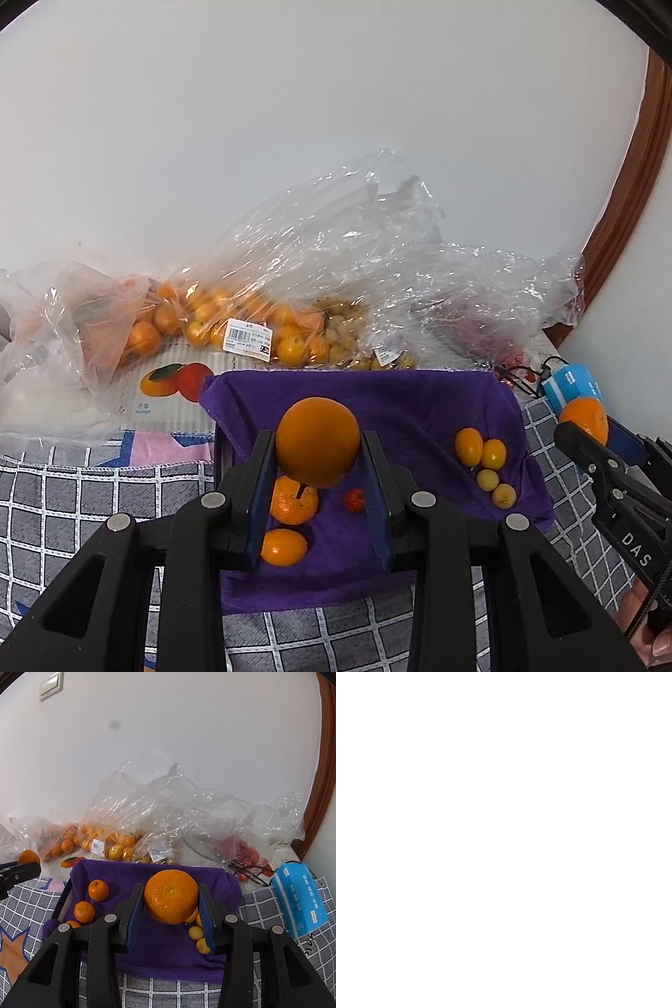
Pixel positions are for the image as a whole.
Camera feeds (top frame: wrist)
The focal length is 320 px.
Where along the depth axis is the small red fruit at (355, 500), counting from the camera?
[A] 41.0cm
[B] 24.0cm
B
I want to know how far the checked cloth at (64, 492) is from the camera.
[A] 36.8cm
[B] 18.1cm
B
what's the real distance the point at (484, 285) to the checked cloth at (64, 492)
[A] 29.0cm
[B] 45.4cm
B
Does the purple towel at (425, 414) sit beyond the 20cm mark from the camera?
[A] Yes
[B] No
A
